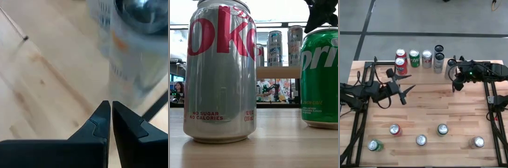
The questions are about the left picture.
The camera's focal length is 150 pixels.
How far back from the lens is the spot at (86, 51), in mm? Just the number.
262
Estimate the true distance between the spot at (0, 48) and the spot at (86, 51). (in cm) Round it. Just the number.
34
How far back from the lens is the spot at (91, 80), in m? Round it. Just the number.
0.24
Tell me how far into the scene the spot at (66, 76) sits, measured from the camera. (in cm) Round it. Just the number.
25
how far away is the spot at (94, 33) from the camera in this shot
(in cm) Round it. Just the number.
27
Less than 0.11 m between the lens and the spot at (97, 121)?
yes
